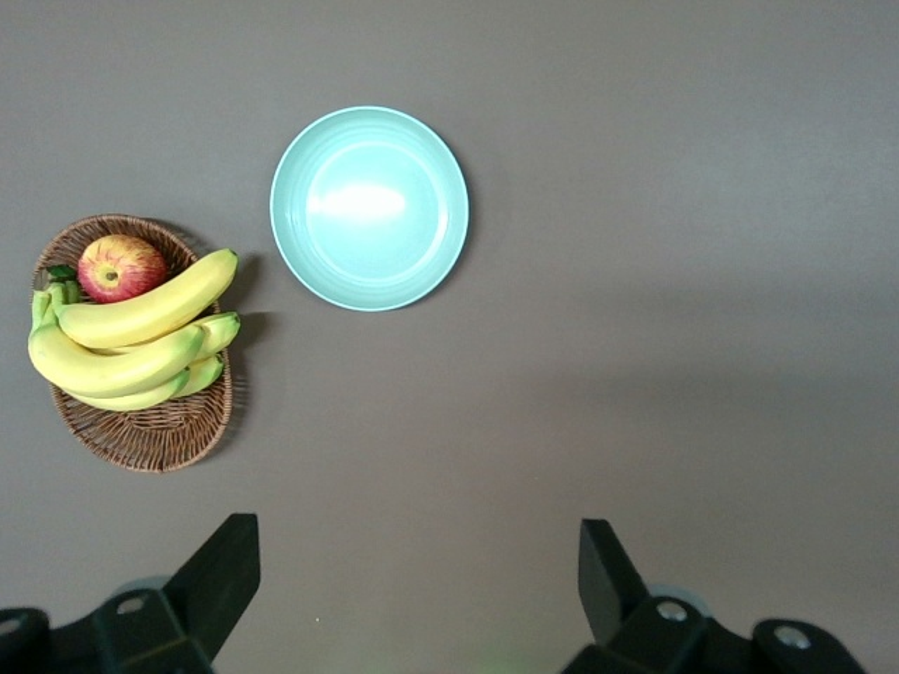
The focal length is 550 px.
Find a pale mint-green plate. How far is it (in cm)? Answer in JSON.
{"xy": [370, 207], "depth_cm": 55.5}
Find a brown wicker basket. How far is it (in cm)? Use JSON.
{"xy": [142, 443], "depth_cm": 61.1}
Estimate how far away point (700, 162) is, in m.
0.54
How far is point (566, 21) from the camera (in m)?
0.52
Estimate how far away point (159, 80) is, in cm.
54.8
